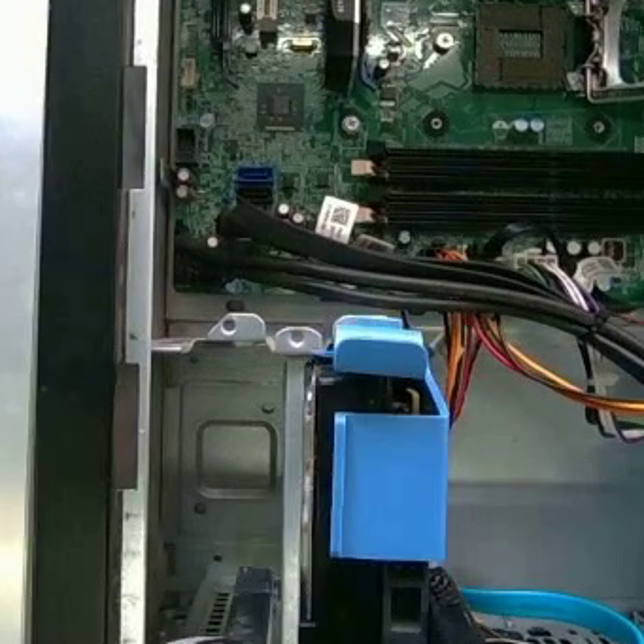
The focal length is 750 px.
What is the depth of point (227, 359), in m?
0.352
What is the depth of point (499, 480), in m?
0.354
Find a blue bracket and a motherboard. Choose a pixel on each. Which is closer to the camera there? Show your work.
Blue bracket: at (391, 456), depth ~ 12.7 cm
Motherboard: at (386, 29), depth ~ 34.4 cm
Comparison: 12.7 < 34.4
Answer: blue bracket
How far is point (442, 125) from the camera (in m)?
0.341
